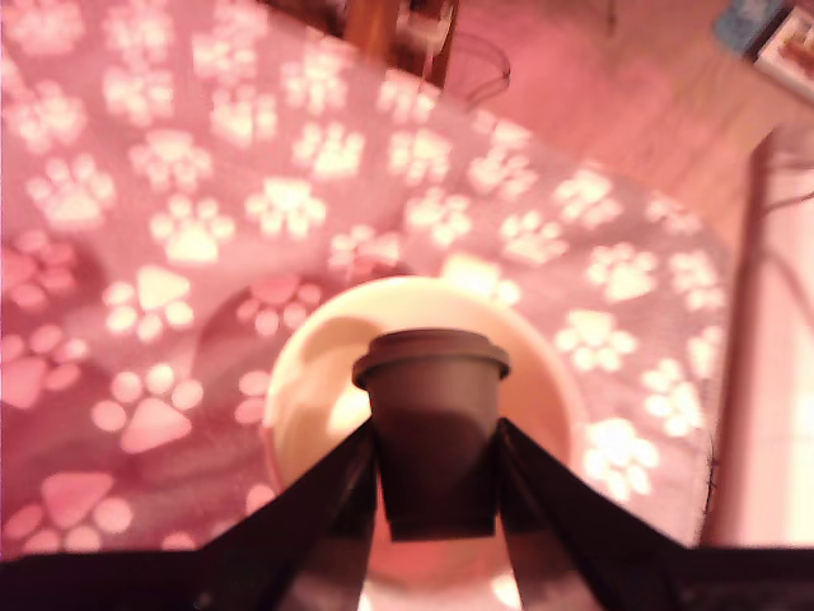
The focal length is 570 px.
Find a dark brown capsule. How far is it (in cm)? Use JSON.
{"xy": [433, 433], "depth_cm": 11.1}
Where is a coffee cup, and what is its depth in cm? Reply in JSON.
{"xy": [305, 382], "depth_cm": 15.5}
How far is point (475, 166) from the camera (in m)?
0.288
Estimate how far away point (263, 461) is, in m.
0.205
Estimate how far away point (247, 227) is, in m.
0.248
